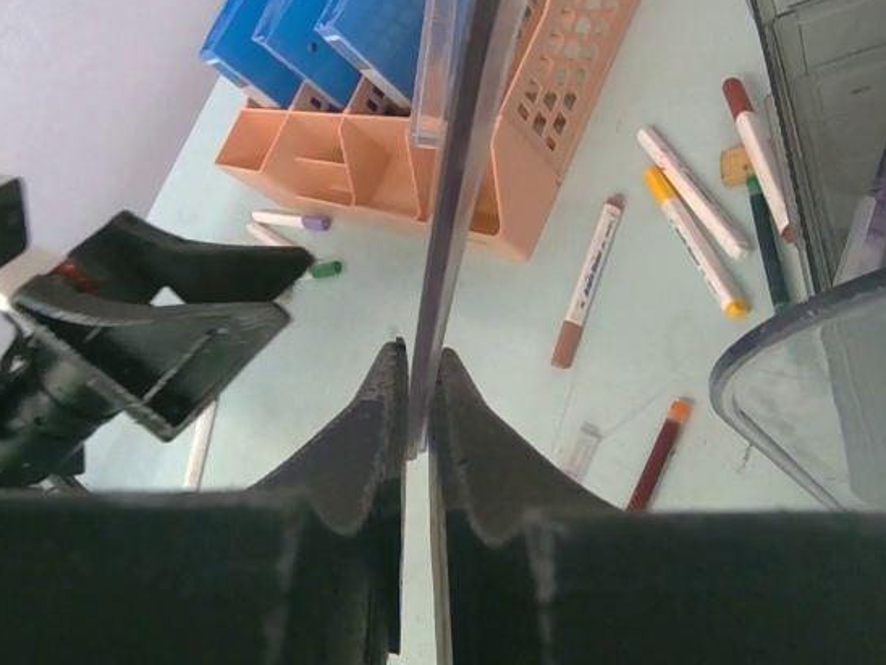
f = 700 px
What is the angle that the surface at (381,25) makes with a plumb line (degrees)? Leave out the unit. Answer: 2
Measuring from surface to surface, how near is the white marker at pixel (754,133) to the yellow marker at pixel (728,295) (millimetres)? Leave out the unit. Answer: 36
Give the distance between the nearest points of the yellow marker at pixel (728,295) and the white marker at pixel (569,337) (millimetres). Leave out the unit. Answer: 24
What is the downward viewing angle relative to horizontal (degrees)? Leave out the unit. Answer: 49
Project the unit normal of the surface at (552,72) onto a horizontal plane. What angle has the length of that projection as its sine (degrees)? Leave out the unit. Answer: 88
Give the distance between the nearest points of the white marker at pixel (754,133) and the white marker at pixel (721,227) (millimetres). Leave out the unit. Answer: 18
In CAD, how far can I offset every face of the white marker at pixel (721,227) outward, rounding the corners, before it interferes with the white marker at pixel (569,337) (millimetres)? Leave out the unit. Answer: 32
